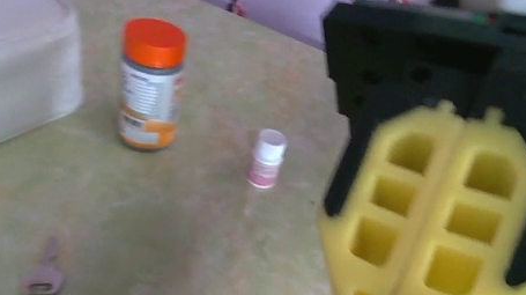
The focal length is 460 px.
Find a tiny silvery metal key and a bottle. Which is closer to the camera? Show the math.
Tiny silvery metal key: pixel (44, 282), depth: about 30.5 cm
Bottle: pixel (154, 46), depth: about 36.0 cm
Comparison: 30.5 < 36.0
Closer to the camera: tiny silvery metal key
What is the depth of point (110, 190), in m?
0.384
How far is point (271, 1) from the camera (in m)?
0.749
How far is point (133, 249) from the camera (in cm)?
34.7
